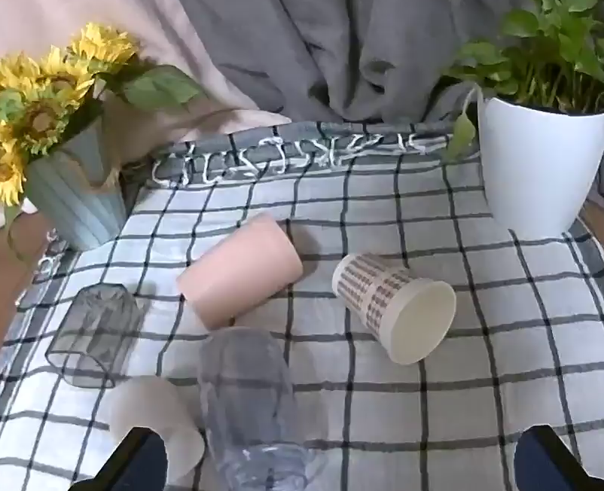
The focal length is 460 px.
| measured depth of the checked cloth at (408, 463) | 304mm |
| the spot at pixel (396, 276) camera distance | 361mm |
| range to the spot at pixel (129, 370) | 418mm |
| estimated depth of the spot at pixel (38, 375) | 432mm |
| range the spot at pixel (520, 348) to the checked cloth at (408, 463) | 143mm |
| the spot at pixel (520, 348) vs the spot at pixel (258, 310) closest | the spot at pixel (520, 348) |
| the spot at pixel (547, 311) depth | 379mm |
